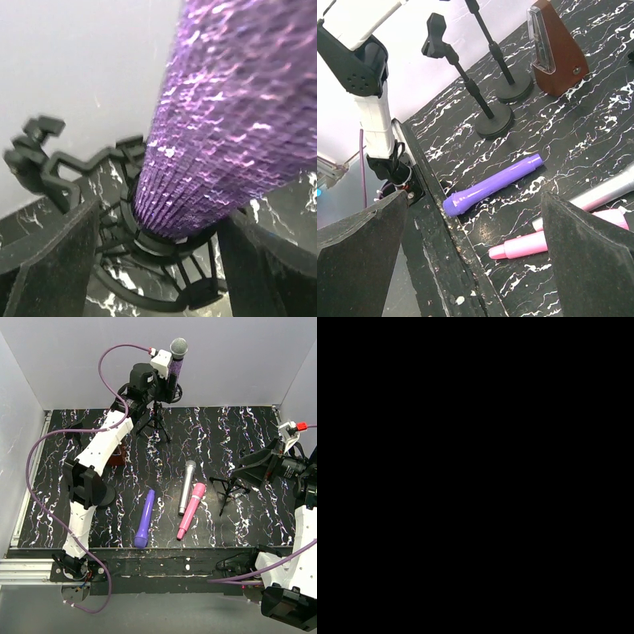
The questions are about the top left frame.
In this picture, the microphone near <255, 104> is left of the gripper or right?
Right
What's the depth of the microphone near <255, 104> in this frame?
5.9 centimeters
